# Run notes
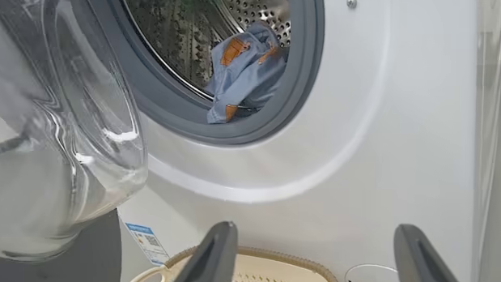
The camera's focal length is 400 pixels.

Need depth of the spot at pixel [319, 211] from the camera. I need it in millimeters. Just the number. 434
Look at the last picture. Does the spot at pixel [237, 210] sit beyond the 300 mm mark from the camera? Yes.
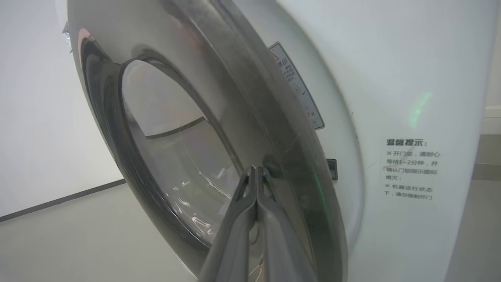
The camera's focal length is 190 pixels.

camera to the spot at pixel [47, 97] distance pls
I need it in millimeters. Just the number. 1177
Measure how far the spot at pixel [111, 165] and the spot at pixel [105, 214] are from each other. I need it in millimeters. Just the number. 445
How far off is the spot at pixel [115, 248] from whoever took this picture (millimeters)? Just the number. 778
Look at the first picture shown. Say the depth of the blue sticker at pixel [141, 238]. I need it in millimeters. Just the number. 697
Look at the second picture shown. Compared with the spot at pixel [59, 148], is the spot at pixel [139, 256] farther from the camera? No.
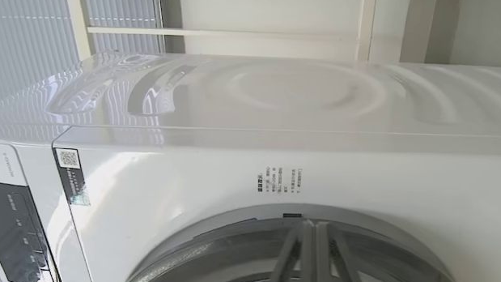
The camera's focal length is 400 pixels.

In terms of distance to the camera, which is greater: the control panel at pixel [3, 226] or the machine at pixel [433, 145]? control panel
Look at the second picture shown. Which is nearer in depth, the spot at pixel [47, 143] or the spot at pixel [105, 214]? spot at pixel [105, 214]
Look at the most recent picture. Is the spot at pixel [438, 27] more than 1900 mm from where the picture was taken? No.
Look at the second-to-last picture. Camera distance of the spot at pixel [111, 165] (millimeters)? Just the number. 1359
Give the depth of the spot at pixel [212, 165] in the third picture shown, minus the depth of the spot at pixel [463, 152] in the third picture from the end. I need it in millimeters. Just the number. 77
